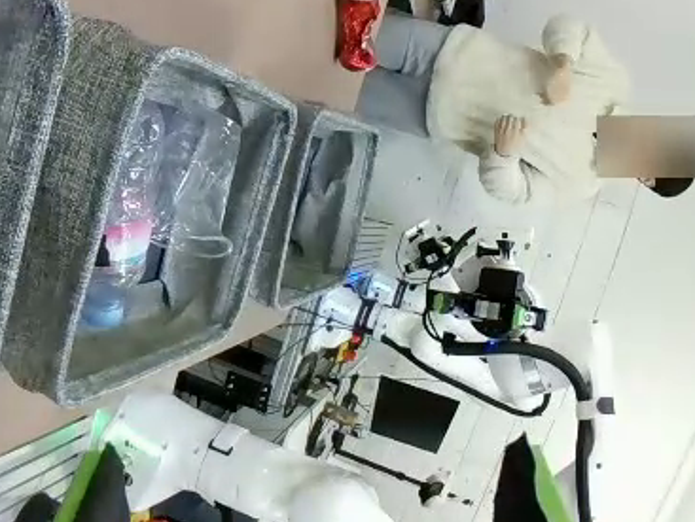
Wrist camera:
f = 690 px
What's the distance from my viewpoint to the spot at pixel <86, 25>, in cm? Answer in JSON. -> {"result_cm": 35.7}
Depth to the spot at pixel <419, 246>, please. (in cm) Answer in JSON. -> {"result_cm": 201.0}
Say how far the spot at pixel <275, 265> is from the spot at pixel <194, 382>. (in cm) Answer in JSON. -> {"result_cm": 165.5}
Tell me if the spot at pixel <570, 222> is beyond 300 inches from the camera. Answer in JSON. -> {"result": false}
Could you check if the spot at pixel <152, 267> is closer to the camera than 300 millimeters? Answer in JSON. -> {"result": false}
